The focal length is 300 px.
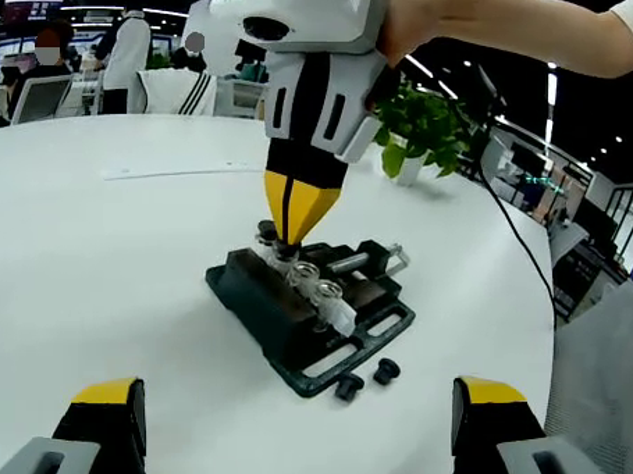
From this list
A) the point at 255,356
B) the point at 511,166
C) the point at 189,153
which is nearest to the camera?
the point at 255,356

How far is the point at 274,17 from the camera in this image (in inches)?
3.95

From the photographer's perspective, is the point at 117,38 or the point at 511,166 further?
the point at 511,166

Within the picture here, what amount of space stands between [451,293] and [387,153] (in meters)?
0.479

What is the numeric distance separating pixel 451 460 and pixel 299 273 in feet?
0.574

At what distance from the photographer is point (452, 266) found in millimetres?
430

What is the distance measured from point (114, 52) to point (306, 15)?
2168 mm

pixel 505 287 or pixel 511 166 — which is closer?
pixel 505 287

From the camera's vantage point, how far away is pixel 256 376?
17.3 cm

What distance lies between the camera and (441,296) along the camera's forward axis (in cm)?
33.6

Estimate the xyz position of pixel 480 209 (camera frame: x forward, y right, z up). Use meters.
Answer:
(0.968, 0.607, 0.111)

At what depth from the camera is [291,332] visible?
171mm

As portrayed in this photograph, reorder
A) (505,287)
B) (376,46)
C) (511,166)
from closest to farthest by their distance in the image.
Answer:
(376,46) < (505,287) < (511,166)

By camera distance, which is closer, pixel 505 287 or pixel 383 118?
pixel 505 287

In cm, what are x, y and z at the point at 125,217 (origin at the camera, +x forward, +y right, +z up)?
(28.5, -21.5, 2.6)

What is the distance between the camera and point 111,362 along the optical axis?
14.0 cm

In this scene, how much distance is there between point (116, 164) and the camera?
40.4 cm

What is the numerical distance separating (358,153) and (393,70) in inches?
2.10

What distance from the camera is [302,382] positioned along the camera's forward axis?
17.3 cm

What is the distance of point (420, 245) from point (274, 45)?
1.271ft

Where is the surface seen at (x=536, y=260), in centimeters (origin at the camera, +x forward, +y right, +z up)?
(64.9, 61.1, -5.2)

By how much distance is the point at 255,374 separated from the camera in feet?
0.570

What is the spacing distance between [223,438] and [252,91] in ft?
10.082
